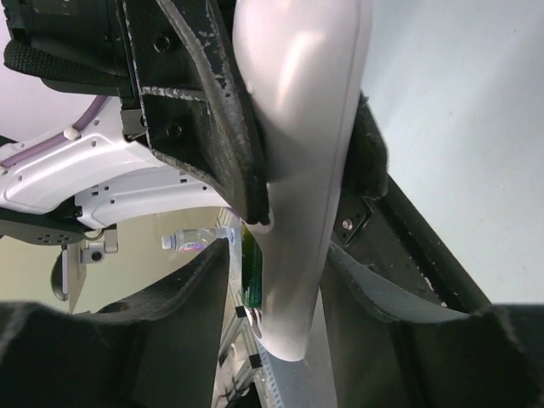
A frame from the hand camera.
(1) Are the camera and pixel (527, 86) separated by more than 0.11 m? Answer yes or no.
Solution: yes
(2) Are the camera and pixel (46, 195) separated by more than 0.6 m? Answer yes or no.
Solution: no
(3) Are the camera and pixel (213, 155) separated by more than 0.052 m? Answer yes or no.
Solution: yes
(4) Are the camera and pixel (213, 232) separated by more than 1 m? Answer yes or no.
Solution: no
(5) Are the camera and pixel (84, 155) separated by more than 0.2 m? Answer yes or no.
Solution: yes
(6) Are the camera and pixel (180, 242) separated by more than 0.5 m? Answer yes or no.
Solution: yes
